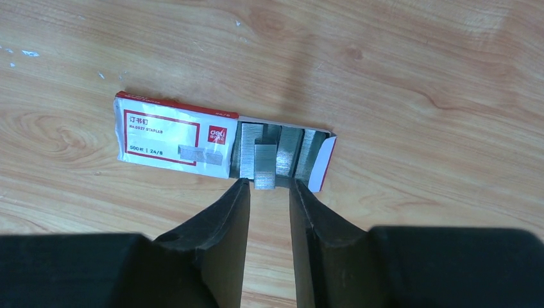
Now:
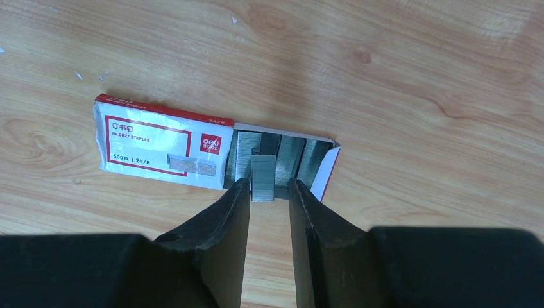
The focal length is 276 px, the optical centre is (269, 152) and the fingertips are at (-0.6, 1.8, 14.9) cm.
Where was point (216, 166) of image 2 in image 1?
[222, 156]
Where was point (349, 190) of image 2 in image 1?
[348, 180]
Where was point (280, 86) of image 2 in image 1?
[280, 82]
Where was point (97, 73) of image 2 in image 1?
[117, 73]
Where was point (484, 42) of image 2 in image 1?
[466, 38]
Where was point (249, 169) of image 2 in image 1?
[252, 158]
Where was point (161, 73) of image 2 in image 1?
[173, 72]
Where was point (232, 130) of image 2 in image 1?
[237, 122]
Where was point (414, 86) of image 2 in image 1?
[404, 79]
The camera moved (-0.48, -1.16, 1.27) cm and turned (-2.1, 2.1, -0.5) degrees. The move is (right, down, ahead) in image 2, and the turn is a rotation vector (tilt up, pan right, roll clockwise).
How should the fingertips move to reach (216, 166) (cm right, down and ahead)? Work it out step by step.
Match in image 1: (222, 156)
Lens distortion: small
With the camera's turn undone = (222, 156) rotated by (2.1, -2.1, 0.5) degrees = (212, 145)
Shift in y = 145 - 166 = -21 px
Pixels from centre = 145 - 152 = -7 px
Depth = (focal length × move down - pixels from centre × move ahead) / shift = (276 × (-1.16) - (-7) × 1.27) / (-21) = (-320.16 - (-8.89)) / (-21) = -311.27 / (-21) = 14.8 cm
Right of the camera = (x - centre x) × depth / focal length = (216 - 269) × 14.8 / 276 = -2.8 cm
Down from the camera = (y - centre y) × depth / focal length = (166 - 152) × 14.8 / 276 = 0.8 cm
Offset = (right, down, depth) - fingertips = (-2.8, 0.8, 14.8) - (-0.6, 1.8, 14.9) = (-2.2, -1.0, -0.1) cm
Between the fingers? maybe
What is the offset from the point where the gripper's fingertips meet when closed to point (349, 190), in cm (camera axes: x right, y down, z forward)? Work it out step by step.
Match in image 1: (348, 180)
Lens distortion: small
With the camera's turn undone = (348, 180) rotated by (2.1, -2.1, 0.5) degrees = (337, 170)
Shift in y = 170 - 190 = -20 px
Pixels from centre = 170 - 152 = 18 px
Depth = (focal length × move down - pixels from centre × move ahead) / shift = (276 × (-1.16) - 18 × 1.27) / (-20) = (-320.16 - 22.86) / (-20) = -343.02 / (-20) = 17.2 cm
Right of the camera = (x - centre x) × depth / focal length = (349 - 269) × 17.2 / 276 = 5.0 cm
Down from the camera = (y - centre y) × depth / focal length = (190 - 152) × 17.2 / 276 = 2.4 cm
Offset = (right, down, depth) - fingertips = (5.0, 2.4, 17.2) - (-0.6, 1.8, 14.9) = (5.6, 0.6, 2.3) cm
Between the fingers? no
